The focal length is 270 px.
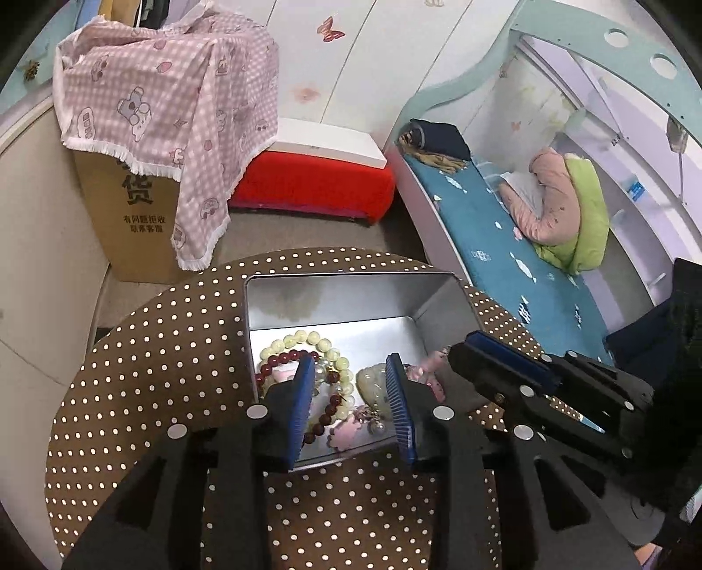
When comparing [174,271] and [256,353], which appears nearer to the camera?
[256,353]

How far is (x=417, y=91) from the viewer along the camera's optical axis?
42.58 inches

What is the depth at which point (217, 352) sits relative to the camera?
0.167 meters

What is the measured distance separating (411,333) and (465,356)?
9.9 centimetres

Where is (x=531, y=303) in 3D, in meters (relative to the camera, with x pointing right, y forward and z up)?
(0.682, 0.868, -0.036)

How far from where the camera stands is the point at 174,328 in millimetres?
163

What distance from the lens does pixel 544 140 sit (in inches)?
52.67

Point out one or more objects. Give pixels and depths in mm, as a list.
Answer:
- round brown polka-dot table (154,351): 148 mm
- pink checked cloth (167,101): 335 mm
- silver metal tin (351,298): 179 mm
- teal mattress (505,228): 1122 mm
- red bench (312,180): 1085 mm

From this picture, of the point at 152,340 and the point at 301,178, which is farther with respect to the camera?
the point at 301,178

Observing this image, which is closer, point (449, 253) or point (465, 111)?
point (449, 253)

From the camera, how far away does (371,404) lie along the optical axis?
18.0 centimetres

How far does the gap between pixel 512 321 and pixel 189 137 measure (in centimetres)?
63.5

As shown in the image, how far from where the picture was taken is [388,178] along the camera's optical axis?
1.157 meters

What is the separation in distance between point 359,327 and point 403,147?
126.6 cm

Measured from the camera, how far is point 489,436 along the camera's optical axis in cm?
7.0

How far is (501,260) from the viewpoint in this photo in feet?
3.077

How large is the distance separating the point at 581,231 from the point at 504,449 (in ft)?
4.814

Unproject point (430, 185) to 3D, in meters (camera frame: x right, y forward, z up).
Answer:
(0.333, 1.065, 0.464)
